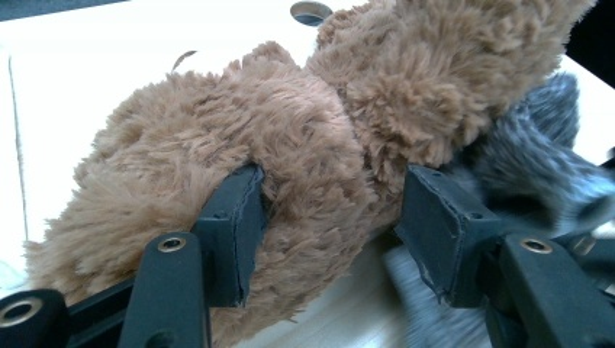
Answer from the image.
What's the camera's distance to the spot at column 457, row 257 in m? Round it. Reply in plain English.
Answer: The z-distance from the camera to the spot at column 457, row 257 is 0.08 m.
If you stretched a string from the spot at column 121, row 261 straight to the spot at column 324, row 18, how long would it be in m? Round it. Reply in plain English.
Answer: The direct distance between the spot at column 121, row 261 and the spot at column 324, row 18 works out to 0.34 m.
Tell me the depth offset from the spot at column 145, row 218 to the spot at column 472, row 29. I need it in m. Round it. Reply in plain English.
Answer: Depth-wise, the spot at column 472, row 29 exceeds the spot at column 145, row 218 by 0.02 m.
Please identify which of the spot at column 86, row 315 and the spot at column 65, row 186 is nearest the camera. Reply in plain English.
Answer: The nearer to the camera, of the spot at column 86, row 315 and the spot at column 65, row 186, is the spot at column 86, row 315.
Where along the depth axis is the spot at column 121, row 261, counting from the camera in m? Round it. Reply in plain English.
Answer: In this image, the depth of the spot at column 121, row 261 is roughly 0.09 m.
